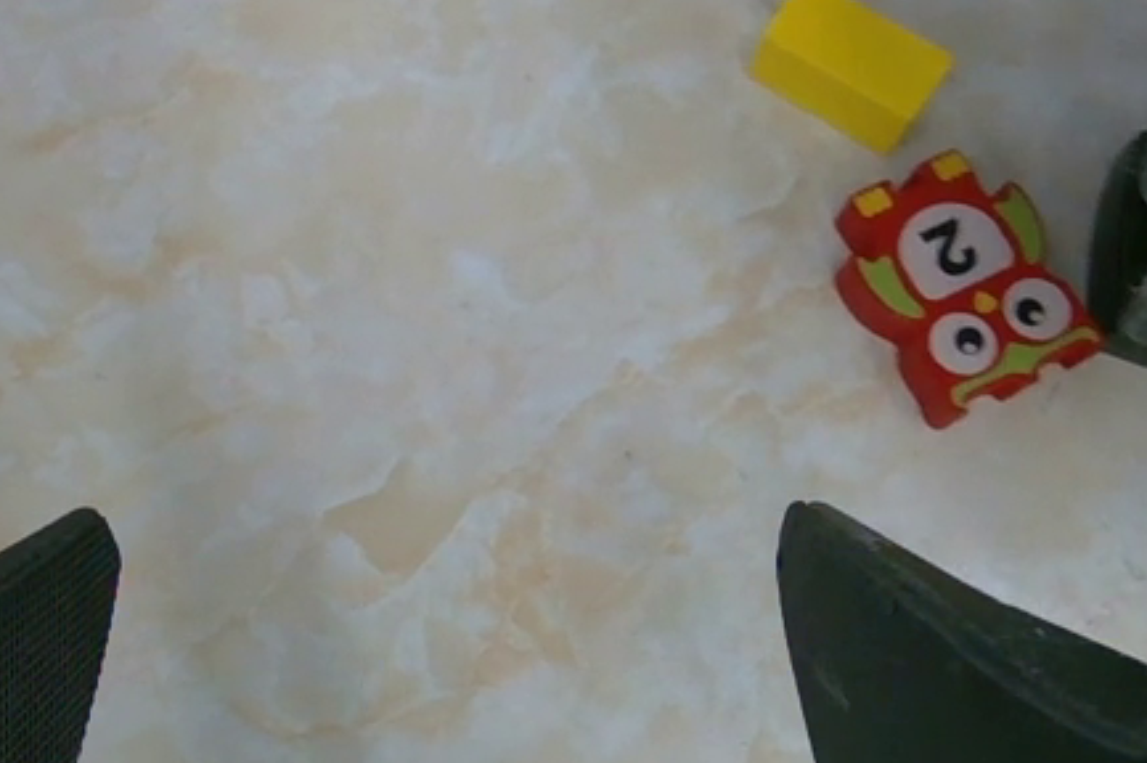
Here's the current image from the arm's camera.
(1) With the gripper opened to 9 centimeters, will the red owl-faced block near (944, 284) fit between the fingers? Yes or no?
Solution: yes
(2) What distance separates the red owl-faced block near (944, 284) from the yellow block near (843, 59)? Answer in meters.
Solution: 0.071 meters
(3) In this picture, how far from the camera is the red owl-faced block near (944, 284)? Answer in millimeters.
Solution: 317 millimeters
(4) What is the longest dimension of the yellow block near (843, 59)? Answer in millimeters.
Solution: 49 millimeters
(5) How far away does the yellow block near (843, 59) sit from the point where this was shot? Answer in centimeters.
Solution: 33.0 centimeters
